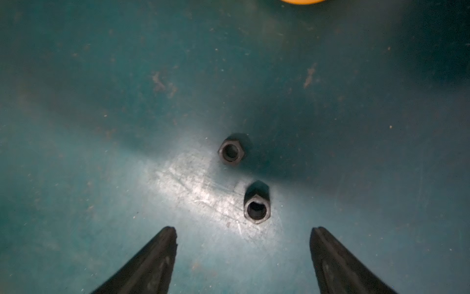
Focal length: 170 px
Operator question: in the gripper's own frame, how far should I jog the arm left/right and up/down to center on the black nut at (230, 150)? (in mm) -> You'd move 7 mm to the left and 25 mm up.
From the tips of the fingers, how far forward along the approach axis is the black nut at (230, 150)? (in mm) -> The black nut at (230, 150): 52 mm.
